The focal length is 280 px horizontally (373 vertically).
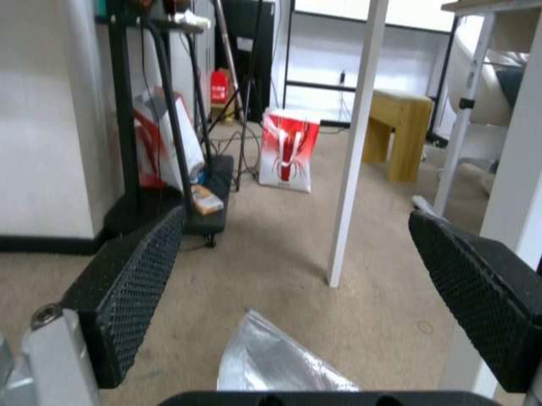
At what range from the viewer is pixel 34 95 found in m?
0.738

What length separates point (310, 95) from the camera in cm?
278.0

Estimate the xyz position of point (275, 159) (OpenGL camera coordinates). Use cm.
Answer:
(1.6, 18.1, -144.2)

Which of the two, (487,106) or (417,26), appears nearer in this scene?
(487,106)

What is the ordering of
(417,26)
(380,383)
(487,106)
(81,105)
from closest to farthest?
(380,383) → (81,105) → (487,106) → (417,26)

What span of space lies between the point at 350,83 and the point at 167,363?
8.915 ft

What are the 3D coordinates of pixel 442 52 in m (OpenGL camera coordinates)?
(1.714, 1.164, -2.723)

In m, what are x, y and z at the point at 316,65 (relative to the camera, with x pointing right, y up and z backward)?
(0.440, 1.060, -2.734)

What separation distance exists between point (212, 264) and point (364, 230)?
2.217 ft

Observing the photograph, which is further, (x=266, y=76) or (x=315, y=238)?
(x=266, y=76)

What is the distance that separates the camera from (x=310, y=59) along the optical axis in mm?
2708

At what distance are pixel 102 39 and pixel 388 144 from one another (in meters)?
1.884

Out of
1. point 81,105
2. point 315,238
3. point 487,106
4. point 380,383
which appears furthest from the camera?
point 487,106

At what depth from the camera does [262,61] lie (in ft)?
8.368

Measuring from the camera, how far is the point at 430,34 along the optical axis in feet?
8.897

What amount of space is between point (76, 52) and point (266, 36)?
1985 mm

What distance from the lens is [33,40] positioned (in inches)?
27.44

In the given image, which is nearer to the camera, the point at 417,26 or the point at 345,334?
the point at 345,334

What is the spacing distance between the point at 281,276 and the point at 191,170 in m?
0.492

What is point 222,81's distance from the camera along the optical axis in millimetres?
2369

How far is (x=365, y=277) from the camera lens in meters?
0.936

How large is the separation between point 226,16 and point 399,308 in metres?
2.362

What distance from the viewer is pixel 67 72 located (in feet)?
2.387
